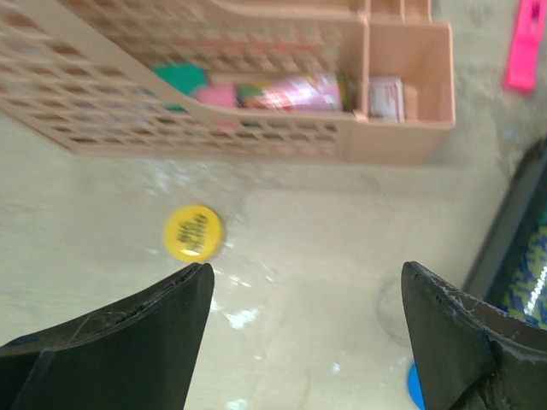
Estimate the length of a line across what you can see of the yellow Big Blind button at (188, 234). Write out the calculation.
Physical span ≈ 5.0 cm
Opposite edges: (164, 234), (223, 234)
Apparent span = 223 − 164 = 59 px
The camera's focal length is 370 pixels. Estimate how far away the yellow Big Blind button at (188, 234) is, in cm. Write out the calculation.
Depth = focal length × physical span ÷ apparent span = 370 × 5.0 ÷ 59 = 31.4 cm
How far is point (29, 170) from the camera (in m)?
0.328
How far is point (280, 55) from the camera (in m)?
0.314
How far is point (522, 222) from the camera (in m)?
0.274
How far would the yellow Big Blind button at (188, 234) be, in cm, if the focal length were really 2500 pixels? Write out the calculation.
Depth = focal length × physical span ÷ apparent span = 2500 × 5.0 ÷ 59 = 211.9 cm
